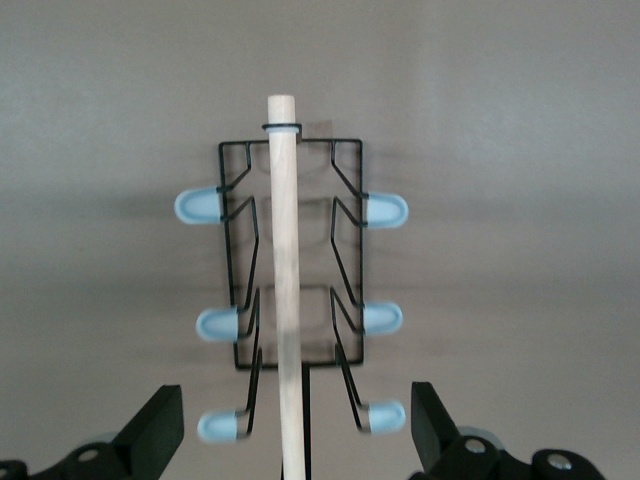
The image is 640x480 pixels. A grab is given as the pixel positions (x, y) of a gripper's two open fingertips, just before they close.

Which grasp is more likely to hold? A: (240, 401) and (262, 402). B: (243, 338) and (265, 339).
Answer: A

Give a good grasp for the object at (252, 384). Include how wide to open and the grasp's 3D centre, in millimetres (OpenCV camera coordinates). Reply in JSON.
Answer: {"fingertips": [[239, 386], [264, 387]], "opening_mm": 26, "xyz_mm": [-74, 150, 405]}

